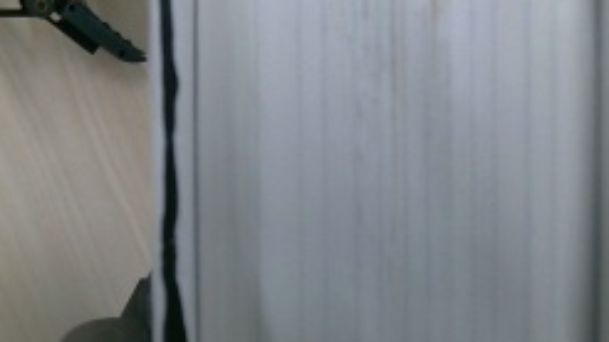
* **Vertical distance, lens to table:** 0.250 m
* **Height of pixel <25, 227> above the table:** 0.000 m
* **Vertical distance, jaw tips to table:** 0.137 m
